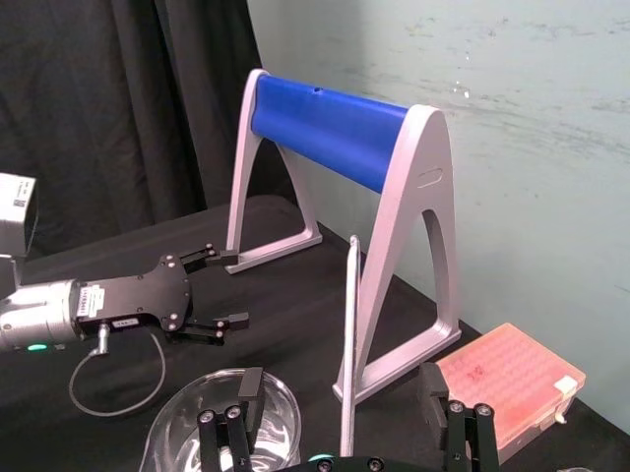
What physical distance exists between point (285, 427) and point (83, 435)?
236 millimetres

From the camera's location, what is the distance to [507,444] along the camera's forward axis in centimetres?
30.3

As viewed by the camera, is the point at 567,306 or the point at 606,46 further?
the point at 567,306

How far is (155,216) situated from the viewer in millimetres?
1093

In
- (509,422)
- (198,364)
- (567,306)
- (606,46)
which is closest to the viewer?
(509,422)

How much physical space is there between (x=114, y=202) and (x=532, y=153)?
1046 mm

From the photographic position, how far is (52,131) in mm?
1027

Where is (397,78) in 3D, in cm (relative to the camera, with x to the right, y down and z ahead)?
(16.3, -34.1, 80.2)

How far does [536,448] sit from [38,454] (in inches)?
17.84

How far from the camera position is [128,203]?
3.600ft

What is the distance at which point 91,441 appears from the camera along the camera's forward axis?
1.198 feet

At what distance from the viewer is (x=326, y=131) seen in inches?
14.92

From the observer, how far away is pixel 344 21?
0.88 meters

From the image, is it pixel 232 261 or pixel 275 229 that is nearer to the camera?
pixel 232 261

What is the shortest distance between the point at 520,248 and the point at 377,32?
0.52 meters

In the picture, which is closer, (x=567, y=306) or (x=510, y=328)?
(x=510, y=328)

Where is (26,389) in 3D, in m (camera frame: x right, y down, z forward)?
(-0.321, 0.162, 0.421)

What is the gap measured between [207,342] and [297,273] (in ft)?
0.80

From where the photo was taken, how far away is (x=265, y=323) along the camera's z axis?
1.621ft

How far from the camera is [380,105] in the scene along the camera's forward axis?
1.046ft

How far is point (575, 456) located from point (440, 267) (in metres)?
0.20

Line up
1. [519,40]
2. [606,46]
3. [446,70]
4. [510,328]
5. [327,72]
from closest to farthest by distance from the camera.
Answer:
[510,328]
[606,46]
[519,40]
[446,70]
[327,72]

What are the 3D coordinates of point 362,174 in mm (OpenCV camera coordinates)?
(38, -59, 340)
